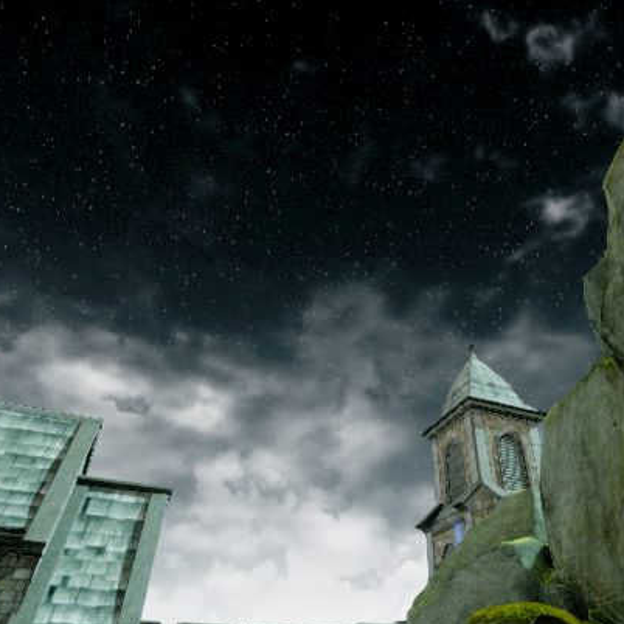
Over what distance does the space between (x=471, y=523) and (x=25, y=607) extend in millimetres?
18751

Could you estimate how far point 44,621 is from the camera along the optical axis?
16524 millimetres

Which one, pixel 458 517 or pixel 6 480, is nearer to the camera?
pixel 6 480

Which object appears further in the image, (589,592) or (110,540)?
(110,540)

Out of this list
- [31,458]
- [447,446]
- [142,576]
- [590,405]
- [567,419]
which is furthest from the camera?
[447,446]

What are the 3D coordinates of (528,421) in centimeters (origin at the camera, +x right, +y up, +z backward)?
(1361, -687, -2906)

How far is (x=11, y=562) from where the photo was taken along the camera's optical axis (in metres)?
17.3

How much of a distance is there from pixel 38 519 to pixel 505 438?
22.9m

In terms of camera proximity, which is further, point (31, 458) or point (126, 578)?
point (31, 458)

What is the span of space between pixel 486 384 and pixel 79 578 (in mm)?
23549

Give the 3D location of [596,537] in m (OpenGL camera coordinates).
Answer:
(2.64, -2.09, -4.17)

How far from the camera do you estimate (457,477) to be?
28.1m

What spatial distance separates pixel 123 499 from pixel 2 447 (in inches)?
187

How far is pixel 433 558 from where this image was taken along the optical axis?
26647 mm

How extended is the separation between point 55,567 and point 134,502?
145 inches

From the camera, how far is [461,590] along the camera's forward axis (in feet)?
32.8

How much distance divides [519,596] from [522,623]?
23.1 feet

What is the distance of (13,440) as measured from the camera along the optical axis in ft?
67.9

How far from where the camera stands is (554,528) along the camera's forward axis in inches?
205

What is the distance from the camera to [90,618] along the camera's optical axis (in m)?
16.9

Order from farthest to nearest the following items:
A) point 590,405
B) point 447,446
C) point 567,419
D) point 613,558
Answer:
point 447,446 → point 567,419 → point 590,405 → point 613,558

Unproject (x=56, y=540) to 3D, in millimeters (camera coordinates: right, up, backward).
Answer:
(-8913, -8267, -18842)

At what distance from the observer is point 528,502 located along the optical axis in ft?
36.7
